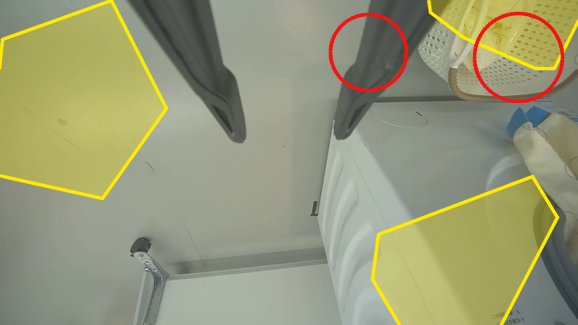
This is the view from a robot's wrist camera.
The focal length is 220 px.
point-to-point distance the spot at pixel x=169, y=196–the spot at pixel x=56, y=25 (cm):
44.4
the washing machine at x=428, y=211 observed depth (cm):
25.7
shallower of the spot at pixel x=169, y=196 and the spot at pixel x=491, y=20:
spot at pixel x=491, y=20
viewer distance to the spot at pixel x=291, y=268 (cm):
78.7
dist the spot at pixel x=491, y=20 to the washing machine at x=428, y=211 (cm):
39.2
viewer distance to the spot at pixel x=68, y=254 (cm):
77.6
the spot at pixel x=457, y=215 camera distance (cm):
25.2
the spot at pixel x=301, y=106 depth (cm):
50.7
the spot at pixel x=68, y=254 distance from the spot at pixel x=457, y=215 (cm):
115.0
